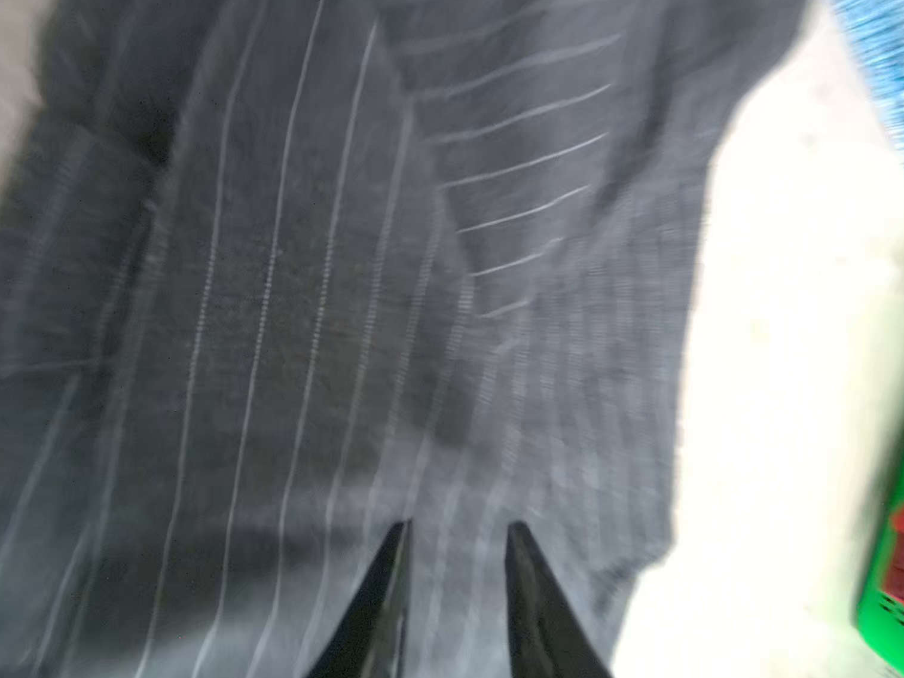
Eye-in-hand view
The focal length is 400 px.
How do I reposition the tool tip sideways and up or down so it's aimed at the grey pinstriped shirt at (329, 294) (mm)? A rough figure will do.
36 mm left, 42 mm up
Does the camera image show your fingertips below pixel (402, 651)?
no
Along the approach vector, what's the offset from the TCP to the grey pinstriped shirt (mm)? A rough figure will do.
about 43 mm
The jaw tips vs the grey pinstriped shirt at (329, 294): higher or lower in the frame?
lower
